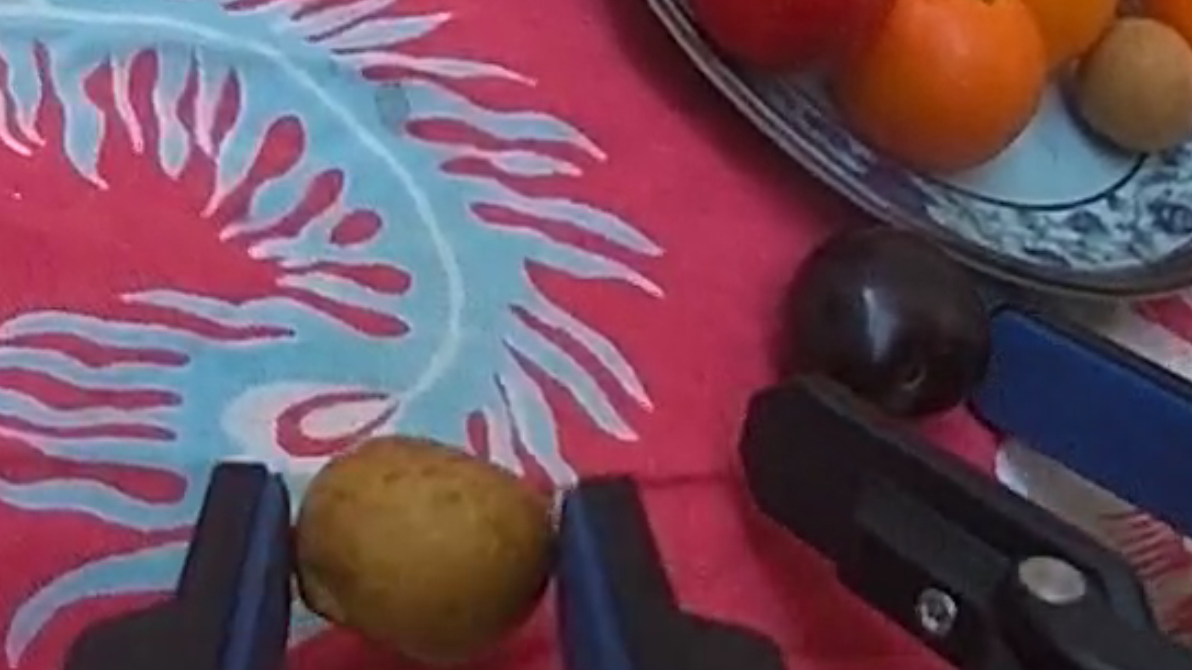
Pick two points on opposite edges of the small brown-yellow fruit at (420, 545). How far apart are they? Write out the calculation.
Physical size ≈ 2.0 cm
Opposite edges: (385, 652), (454, 446)
Size in the image = √((454 - 385)² + (652 - 446)²) = 217 px
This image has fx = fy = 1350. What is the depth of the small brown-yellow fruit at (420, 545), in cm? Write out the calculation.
Depth = focal length × physical size / size in the image = 1350 × 2.0 / 217 = 12.4 cm
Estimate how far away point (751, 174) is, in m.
0.195
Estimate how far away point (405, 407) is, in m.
0.161
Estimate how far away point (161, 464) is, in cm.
14.9
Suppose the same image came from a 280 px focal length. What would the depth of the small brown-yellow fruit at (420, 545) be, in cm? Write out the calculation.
Depth = focal length × physical size / size in the image = 280 × 2.0 / 217 = 2.6 cm
